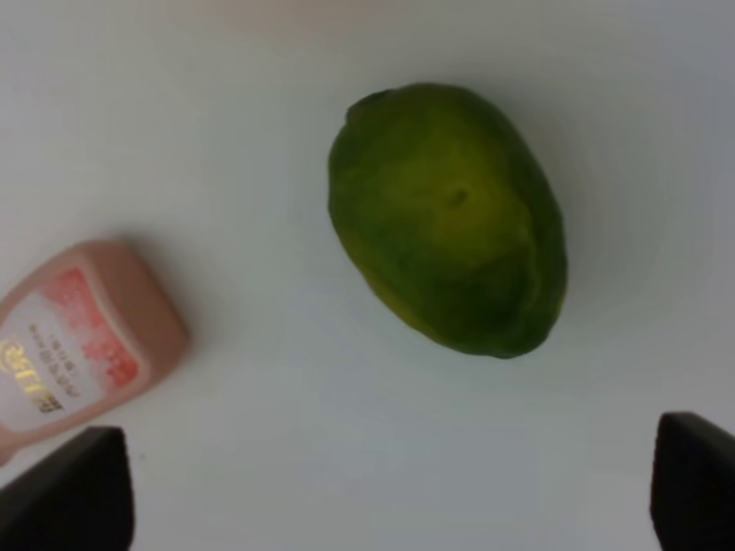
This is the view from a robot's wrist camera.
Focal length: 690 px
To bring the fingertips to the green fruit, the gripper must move 0.7 in right, 0.7 in up and 3.1 in forward.
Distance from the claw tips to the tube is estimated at 5.9 in.
